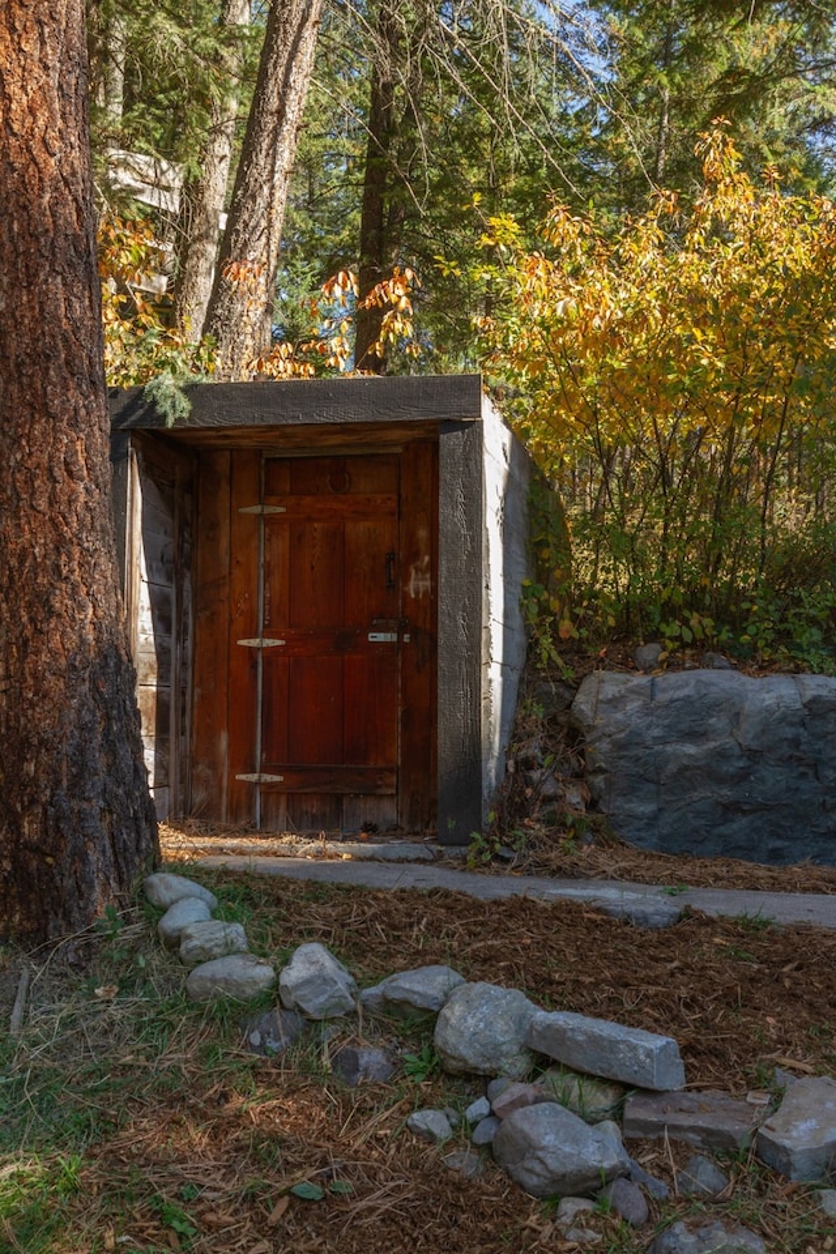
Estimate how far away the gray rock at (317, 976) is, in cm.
324.4
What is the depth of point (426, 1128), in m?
2.88
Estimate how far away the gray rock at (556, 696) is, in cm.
621.1
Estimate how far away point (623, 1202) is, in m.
2.58
